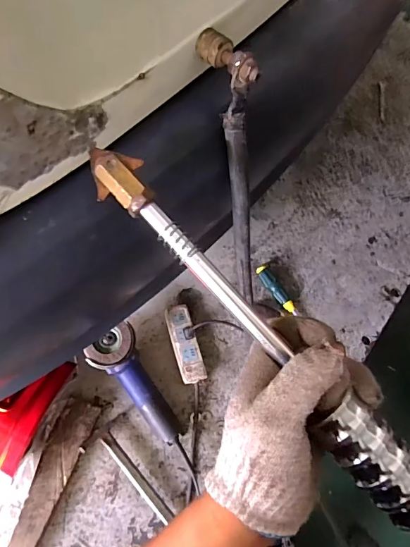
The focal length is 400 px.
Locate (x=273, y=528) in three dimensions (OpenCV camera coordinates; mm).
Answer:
(44, 162, 253)

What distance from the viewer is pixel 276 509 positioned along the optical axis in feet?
0.80

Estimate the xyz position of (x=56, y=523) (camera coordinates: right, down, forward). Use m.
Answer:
(-0.291, 0.487, 0.777)

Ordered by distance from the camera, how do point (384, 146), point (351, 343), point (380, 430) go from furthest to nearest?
1. point (384, 146)
2. point (351, 343)
3. point (380, 430)

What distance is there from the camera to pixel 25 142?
26.8cm

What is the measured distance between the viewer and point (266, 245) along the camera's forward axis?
1.00m

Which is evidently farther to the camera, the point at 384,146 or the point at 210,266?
the point at 384,146

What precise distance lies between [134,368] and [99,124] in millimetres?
593

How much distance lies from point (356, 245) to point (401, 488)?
801 mm

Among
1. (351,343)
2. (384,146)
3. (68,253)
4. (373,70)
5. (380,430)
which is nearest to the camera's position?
(380,430)

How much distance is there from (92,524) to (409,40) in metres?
1.62

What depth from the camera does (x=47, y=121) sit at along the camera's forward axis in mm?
267

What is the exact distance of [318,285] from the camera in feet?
3.15

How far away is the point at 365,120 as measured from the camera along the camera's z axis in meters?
1.16

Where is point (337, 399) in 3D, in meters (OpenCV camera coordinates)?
(0.091, 0.087, 0.274)

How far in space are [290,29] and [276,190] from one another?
2.215ft

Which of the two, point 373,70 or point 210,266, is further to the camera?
point 373,70

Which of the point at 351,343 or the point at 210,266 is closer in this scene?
the point at 210,266

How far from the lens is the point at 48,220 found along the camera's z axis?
1.043 feet

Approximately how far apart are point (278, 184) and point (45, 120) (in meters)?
0.88

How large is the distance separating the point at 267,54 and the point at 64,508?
85.4cm

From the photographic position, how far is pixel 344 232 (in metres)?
1.02

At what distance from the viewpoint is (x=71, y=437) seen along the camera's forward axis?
0.80 metres
